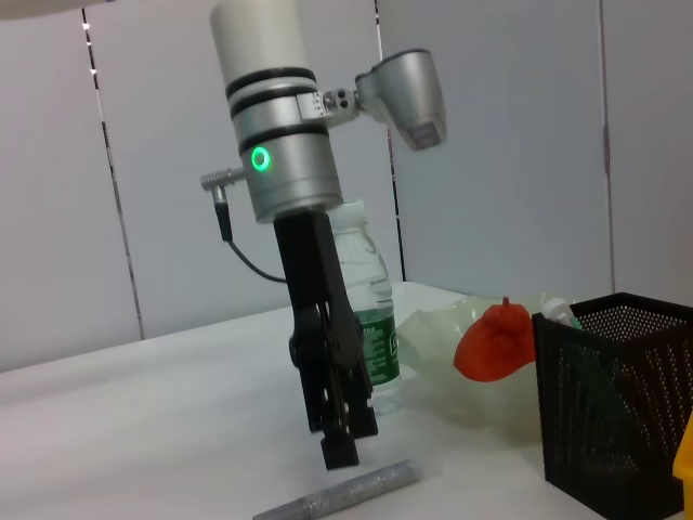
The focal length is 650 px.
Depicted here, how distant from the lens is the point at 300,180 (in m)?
0.375

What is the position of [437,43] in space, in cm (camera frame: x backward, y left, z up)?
(-86.9, -11.1, 28.7)

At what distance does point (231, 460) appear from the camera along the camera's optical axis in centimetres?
50.1

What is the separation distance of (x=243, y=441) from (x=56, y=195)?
48.1cm

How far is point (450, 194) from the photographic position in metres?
0.908

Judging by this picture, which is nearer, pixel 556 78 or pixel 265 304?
pixel 556 78

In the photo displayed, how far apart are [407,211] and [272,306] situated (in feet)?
0.829

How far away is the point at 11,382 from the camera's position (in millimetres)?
754

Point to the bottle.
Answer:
(362,315)

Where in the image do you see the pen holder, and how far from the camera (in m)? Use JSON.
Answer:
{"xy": [617, 401], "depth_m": 0.348}

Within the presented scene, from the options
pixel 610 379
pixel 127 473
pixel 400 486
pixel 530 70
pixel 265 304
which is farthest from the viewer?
pixel 265 304

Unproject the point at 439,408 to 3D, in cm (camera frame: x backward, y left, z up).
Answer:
(-55.1, -7.2, -12.4)

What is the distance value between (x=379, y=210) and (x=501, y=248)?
0.249 m

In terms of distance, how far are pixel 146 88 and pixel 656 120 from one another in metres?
0.616

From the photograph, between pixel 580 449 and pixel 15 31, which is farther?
pixel 15 31

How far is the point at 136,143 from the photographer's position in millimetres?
872

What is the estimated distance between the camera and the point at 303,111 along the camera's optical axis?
1.237 feet

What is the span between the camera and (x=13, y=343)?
0.836 metres

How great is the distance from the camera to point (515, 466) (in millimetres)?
446
